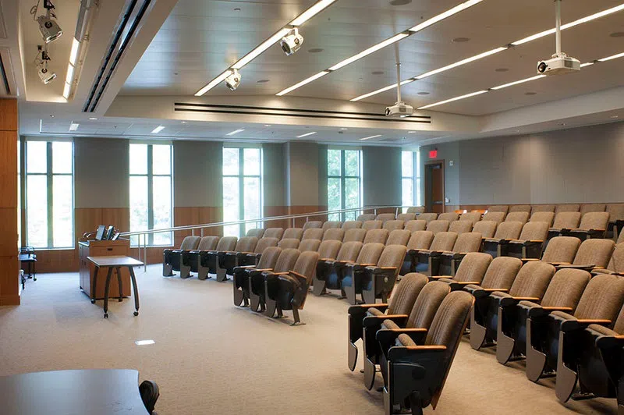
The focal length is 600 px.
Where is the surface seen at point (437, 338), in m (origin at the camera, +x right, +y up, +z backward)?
(0.90, -0.94, -4.32)

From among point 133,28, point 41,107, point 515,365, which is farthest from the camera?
point 41,107

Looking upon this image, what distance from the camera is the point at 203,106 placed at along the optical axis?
13133 millimetres

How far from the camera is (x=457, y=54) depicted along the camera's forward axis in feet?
32.1

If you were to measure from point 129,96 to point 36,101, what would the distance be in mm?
2402

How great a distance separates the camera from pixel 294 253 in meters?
8.55

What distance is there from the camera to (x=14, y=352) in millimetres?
6418

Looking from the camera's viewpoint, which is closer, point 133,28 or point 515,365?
point 515,365

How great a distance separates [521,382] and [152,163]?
14.2m

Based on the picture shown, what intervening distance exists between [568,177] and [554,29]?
771 centimetres

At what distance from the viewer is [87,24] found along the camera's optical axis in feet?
21.1

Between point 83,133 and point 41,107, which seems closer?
point 41,107

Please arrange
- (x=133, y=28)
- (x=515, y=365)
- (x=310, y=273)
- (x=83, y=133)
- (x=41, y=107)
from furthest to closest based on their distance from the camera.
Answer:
(x=83, y=133) → (x=41, y=107) → (x=310, y=273) → (x=133, y=28) → (x=515, y=365)

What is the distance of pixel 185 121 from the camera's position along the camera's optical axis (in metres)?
13.2

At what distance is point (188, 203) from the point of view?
58.2ft

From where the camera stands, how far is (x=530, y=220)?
11.0m

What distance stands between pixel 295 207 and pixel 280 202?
0.70m

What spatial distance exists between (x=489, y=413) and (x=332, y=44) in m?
6.21

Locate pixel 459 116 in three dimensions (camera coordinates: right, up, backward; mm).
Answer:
(3961, 2435, -16172)

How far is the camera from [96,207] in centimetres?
1659

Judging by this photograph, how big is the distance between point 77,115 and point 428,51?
23.4 feet

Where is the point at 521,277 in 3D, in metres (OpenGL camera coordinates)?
(2.03, -0.68, -5.86)
